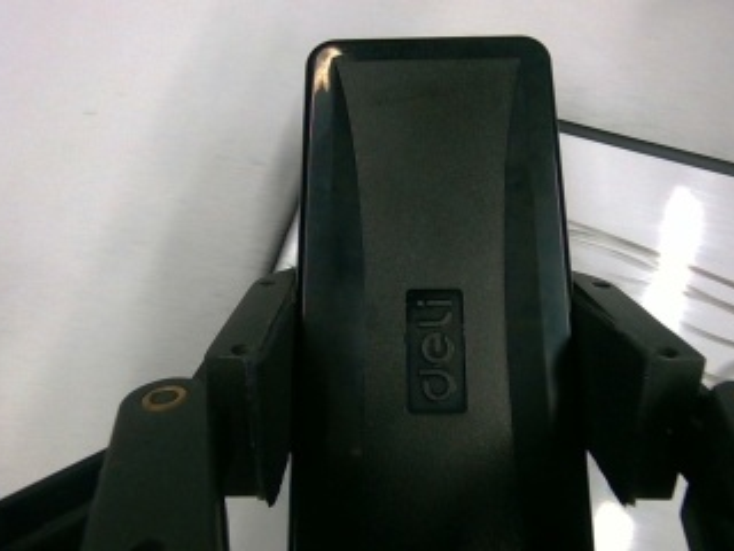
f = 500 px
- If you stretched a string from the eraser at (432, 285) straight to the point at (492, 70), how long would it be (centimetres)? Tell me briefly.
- distance from the eraser at (432, 285) to the point at (492, 70) is roughly 4.1 cm
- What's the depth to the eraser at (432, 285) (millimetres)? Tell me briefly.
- The distance between the lens and the eraser at (432, 285) is 82 mm.
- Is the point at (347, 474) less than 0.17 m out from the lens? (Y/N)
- Y
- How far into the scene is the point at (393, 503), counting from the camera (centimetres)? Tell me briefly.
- Along the camera's viewing axis, the point at (393, 503) is 7.3 cm out.
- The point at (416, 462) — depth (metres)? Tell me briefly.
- The point at (416, 462) has a depth from the camera of 0.074 m.
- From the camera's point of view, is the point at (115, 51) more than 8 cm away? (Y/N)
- Y
